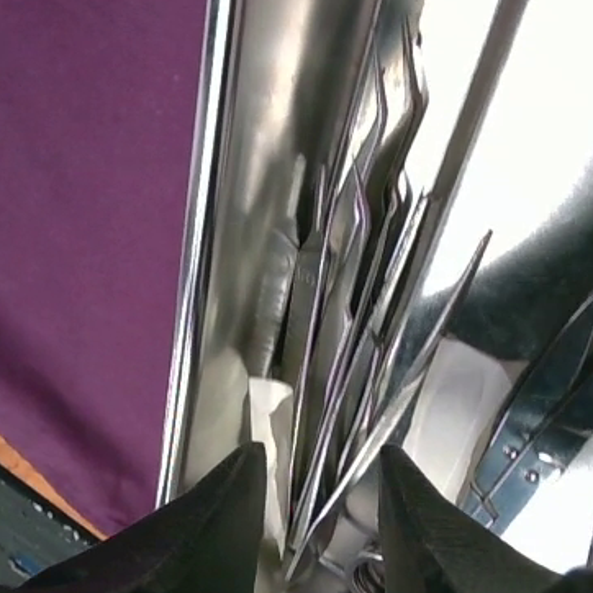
(1) Sideways, where's the purple cloth seen at [12, 126] compared to the fingertips? [centimetres] A rough figure will do.
Solution: left 10 centimeters
(2) Forward gap along the gripper's pointing direction between gripper tips and the purple cloth seen at [12, 126]? [centimetres] A rough figure will do.
Solution: 11 centimeters
